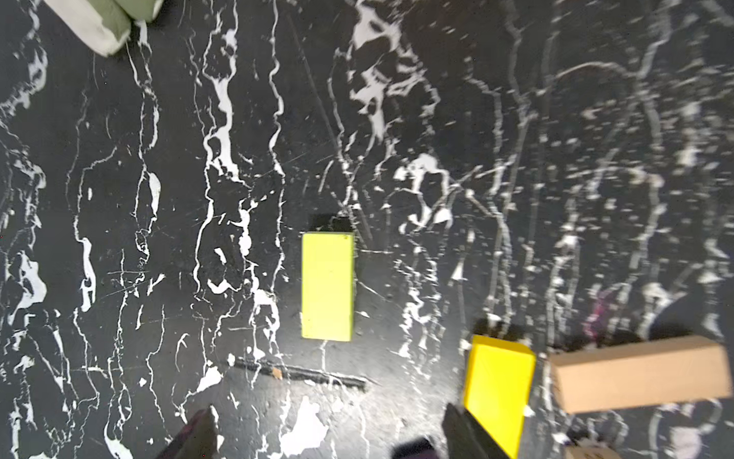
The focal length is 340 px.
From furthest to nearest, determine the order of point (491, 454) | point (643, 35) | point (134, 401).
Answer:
1. point (134, 401)
2. point (643, 35)
3. point (491, 454)

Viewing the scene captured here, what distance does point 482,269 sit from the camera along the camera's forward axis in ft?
0.685

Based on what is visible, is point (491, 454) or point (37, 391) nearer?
point (491, 454)

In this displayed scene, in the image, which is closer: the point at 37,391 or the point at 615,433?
the point at 615,433

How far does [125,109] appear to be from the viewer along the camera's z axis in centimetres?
22.4

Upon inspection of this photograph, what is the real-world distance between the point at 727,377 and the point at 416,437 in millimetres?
160

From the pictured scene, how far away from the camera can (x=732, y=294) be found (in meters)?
0.198

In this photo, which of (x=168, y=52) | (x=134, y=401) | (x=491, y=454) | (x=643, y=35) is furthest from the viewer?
(x=134, y=401)

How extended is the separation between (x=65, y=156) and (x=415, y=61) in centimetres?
25.3

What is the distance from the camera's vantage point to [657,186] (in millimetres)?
197

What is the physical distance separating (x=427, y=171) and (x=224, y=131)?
13.2 centimetres

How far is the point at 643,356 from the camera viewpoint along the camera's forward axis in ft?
0.627

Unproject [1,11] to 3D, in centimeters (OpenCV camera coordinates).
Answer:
(-27.0, -15.1, 22.8)

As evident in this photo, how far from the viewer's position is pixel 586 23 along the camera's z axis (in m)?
0.194

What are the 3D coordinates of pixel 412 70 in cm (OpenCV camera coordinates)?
(2.5, -8.7, 20.4)

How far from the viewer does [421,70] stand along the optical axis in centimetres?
20.4

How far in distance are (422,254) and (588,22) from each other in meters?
0.145

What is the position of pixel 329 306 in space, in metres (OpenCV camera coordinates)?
(-0.023, 0.042, 0.203)

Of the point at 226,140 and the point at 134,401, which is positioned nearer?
the point at 226,140

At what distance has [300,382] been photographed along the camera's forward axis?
0.225 meters

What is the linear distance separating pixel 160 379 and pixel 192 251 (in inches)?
3.64

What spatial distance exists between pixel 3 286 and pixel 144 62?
0.202 meters

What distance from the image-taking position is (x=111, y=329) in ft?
0.779
